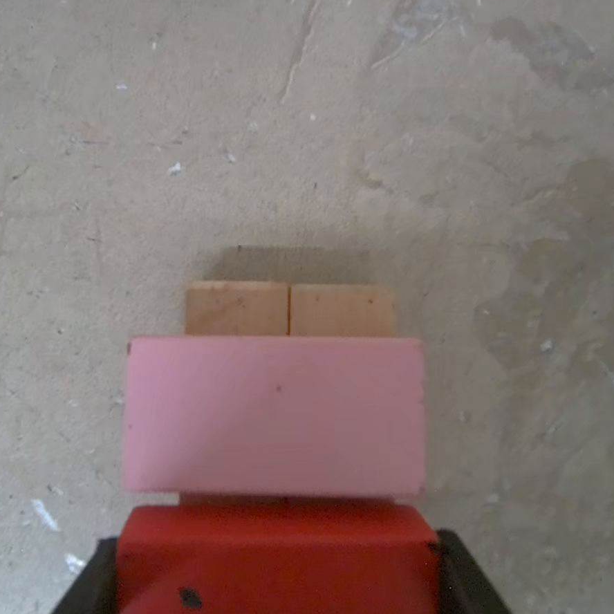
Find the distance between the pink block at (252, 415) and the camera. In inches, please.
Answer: 3.6 inches
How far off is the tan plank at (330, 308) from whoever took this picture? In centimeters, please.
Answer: 11.0 centimeters
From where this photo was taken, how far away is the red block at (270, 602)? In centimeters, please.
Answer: 8.5 centimeters
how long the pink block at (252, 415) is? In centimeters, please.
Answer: 5.9 centimeters
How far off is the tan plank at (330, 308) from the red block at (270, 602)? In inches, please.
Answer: 2.3 inches
